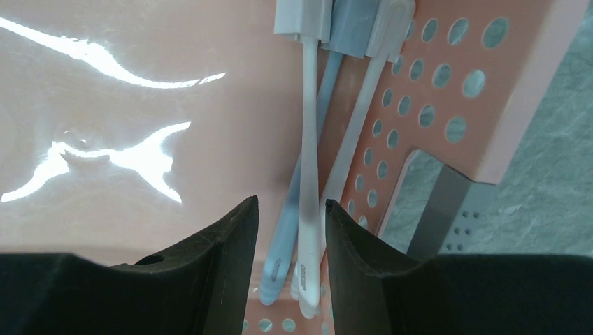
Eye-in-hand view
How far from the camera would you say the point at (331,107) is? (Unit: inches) 6.1 inches
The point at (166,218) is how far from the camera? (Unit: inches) 6.6 inches
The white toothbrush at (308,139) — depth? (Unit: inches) 5.8 inches
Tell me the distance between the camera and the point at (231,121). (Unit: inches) 5.9 inches
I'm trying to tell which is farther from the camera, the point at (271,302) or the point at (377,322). the point at (271,302)
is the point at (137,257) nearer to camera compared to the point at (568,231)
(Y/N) Y
